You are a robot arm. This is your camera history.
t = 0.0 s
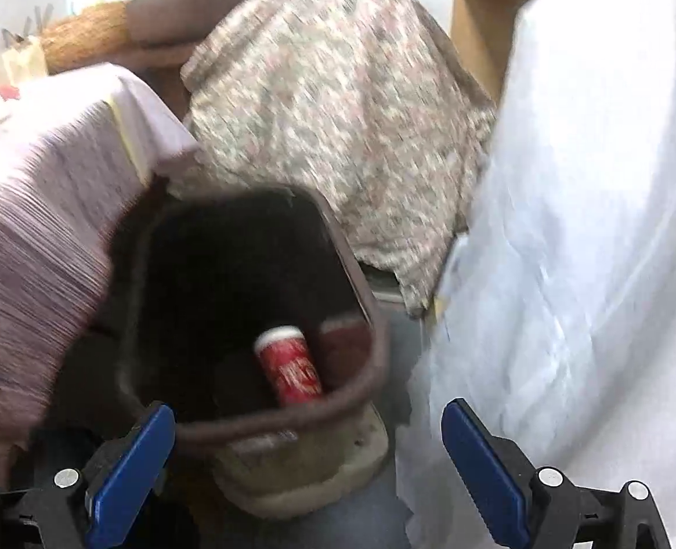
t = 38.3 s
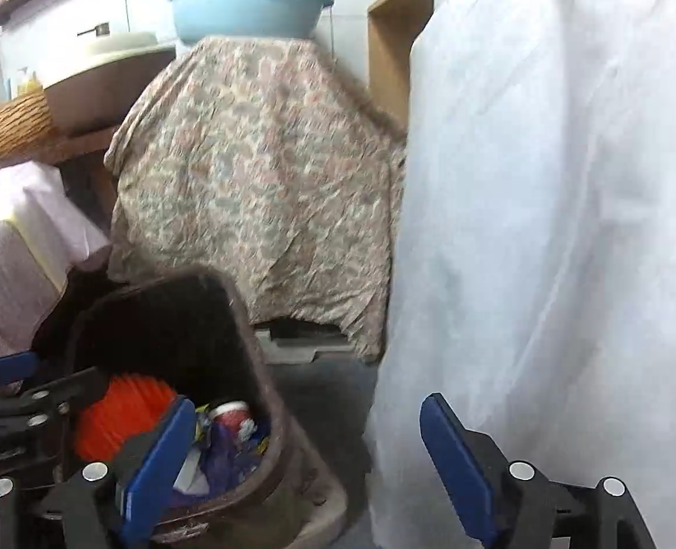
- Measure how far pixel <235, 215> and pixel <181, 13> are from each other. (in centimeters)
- 44.6 centimeters
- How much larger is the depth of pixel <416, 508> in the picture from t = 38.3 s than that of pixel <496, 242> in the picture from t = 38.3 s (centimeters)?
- 12.1 centimeters
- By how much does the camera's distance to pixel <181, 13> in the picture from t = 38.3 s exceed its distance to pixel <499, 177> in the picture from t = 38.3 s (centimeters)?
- 31.1 centimeters
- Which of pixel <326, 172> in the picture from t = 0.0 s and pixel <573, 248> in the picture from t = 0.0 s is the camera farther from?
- Pixel <326, 172> in the picture from t = 0.0 s
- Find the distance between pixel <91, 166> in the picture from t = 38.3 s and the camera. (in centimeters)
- 57.4 centimeters
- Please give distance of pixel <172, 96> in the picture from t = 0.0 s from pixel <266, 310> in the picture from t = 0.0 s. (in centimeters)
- 48.8 centimeters
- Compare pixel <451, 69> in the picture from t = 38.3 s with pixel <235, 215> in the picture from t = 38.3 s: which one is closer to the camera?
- Pixel <451, 69> in the picture from t = 38.3 s
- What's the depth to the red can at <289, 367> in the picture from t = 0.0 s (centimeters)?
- 49.8 centimeters
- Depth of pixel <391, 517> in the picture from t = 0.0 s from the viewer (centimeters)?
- 57.0 centimeters
